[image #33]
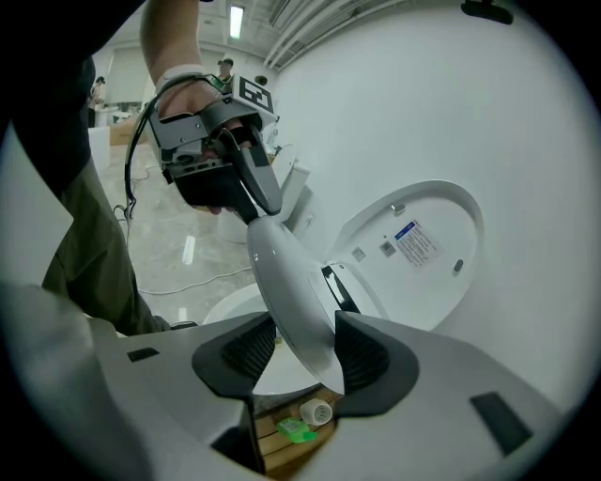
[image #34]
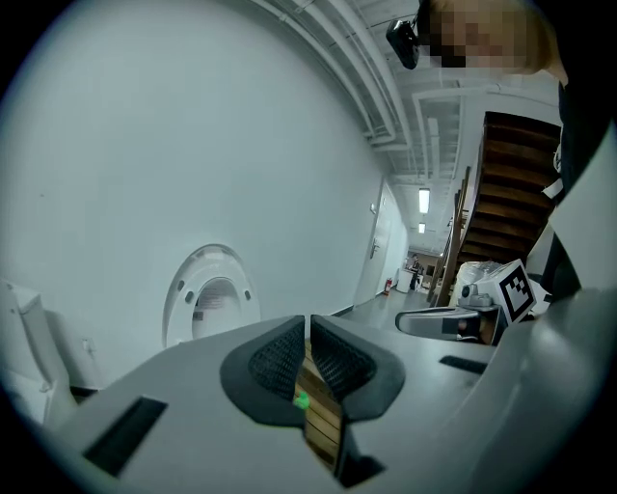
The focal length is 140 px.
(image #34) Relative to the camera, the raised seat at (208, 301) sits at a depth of 20.9 in.
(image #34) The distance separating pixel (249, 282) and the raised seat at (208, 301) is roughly 8.2 in.
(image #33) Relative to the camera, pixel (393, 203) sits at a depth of 17.7 in.
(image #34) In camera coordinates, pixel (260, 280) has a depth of 32.1 in.
